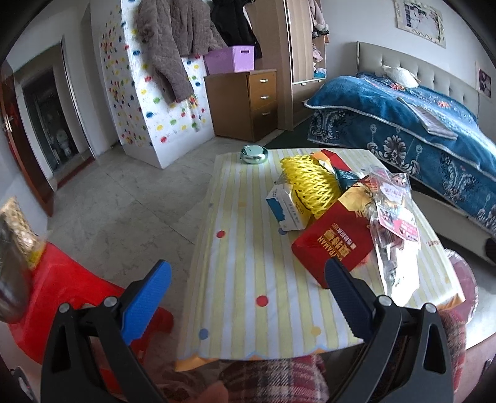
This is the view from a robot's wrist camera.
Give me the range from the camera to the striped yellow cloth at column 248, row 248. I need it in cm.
approx. 27.5 cm
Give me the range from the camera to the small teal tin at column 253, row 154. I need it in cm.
approx. 43.5 cm
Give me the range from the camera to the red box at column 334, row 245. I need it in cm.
approx. 21.5 cm
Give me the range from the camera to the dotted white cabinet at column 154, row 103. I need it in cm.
approx. 105.3 cm
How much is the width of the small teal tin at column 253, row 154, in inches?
approx. 2.7 in
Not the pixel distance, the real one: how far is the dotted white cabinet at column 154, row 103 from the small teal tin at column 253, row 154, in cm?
approx. 108.3 cm
